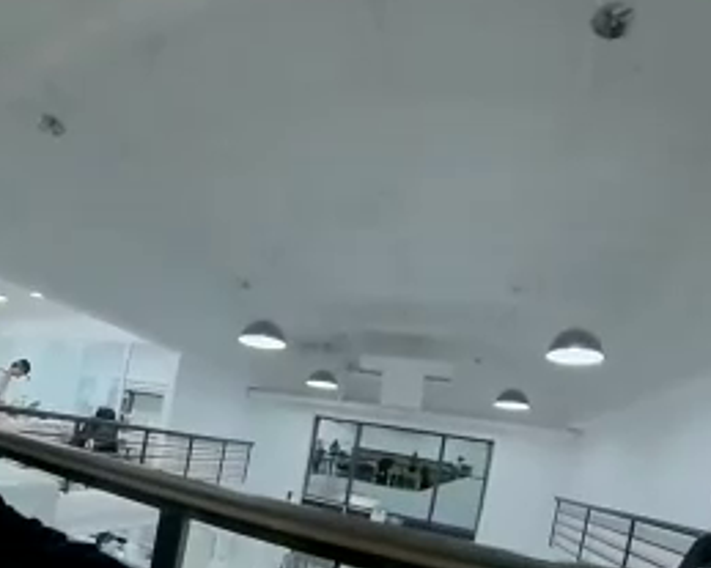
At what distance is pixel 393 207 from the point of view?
153.81 inches

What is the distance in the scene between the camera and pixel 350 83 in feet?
9.428

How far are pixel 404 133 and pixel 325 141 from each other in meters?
0.563

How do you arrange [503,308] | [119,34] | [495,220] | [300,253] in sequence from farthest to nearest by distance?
[503,308]
[300,253]
[495,220]
[119,34]

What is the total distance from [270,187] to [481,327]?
3.245 m

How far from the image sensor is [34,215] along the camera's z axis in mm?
2794

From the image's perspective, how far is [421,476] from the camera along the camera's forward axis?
6.484 m

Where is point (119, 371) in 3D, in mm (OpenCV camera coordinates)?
(-3425, 1201, 5421)

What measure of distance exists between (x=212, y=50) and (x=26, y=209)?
6.257 feet

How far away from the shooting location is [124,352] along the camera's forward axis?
5521 mm

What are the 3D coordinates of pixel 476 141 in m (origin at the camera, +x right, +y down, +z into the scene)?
(0.884, -1.014, 3.271)

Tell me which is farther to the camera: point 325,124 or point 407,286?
point 407,286

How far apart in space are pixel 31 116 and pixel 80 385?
459.6cm

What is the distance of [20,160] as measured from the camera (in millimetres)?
2523

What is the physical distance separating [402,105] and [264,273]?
8.014 feet

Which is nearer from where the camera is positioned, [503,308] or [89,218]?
[89,218]

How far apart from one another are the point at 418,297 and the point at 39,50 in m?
4.315

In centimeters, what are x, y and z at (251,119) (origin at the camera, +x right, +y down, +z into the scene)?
(-66.8, -121.0, 304.0)

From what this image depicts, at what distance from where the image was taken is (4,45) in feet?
6.653

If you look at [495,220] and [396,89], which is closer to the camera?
[396,89]

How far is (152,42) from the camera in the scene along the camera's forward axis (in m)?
2.391

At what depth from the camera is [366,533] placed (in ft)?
2.005

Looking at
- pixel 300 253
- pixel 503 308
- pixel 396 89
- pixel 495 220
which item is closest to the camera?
pixel 396 89
